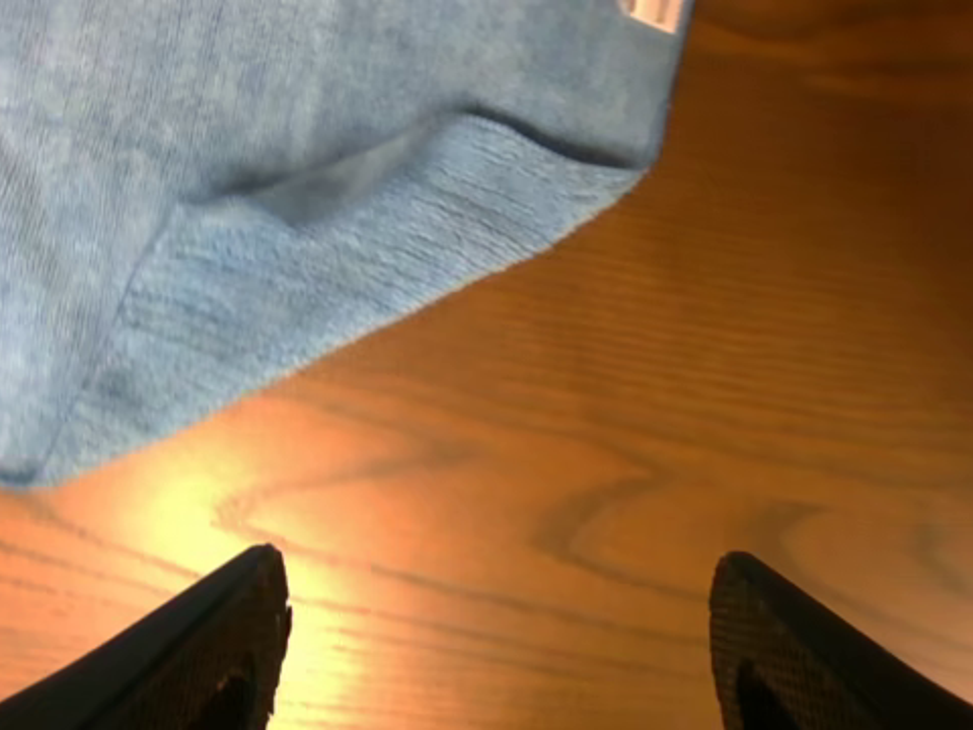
the blue fabric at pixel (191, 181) offset from fingertips ... 12.7 centimetres to the left, 2.7 centimetres up, 20.4 centimetres forward
